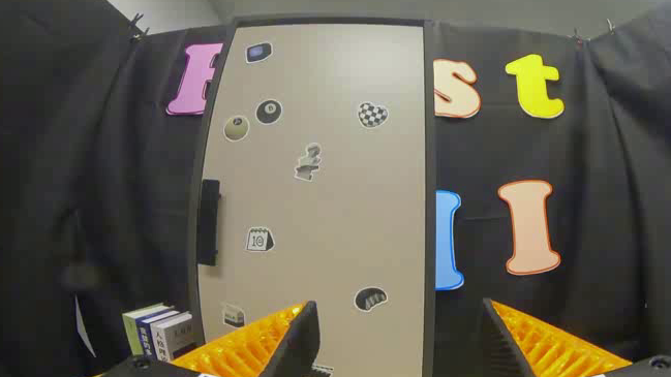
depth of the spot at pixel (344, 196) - 473 mm
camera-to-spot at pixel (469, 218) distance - 851 mm
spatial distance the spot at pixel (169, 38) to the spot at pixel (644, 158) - 1711 mm
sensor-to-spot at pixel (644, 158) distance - 615 mm
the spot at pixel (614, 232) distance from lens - 669 mm
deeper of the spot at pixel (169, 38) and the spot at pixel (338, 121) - the spot at pixel (169, 38)
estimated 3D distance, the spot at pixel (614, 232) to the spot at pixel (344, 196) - 753 mm
